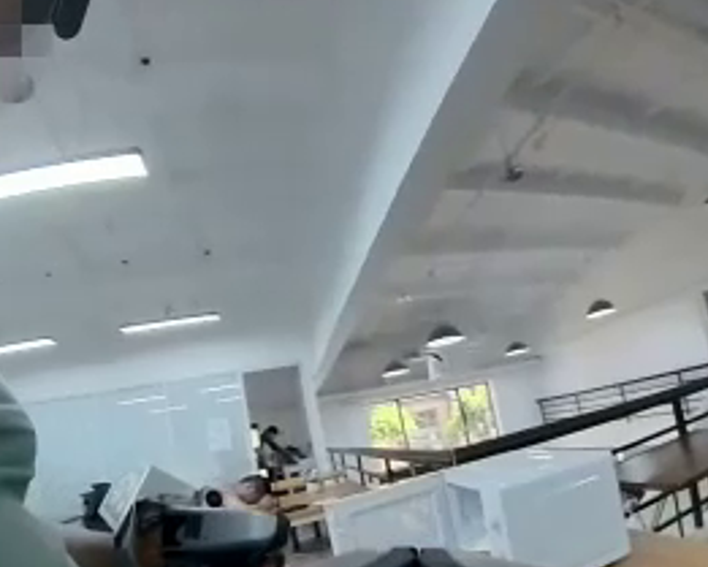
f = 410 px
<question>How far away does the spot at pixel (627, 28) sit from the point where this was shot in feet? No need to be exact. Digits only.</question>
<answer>8</answer>
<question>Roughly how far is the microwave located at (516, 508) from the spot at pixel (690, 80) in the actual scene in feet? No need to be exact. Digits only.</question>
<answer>14</answer>
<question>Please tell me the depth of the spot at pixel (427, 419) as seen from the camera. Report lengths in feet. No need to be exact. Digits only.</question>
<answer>21</answer>
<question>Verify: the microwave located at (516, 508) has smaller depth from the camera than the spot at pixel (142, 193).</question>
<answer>yes</answer>
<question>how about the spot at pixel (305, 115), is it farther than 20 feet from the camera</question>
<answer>no</answer>
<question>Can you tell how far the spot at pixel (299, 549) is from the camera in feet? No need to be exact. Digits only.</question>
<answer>12</answer>
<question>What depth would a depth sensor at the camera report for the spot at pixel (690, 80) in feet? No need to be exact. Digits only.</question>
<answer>10</answer>
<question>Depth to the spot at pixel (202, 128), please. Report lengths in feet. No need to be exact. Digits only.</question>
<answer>11</answer>
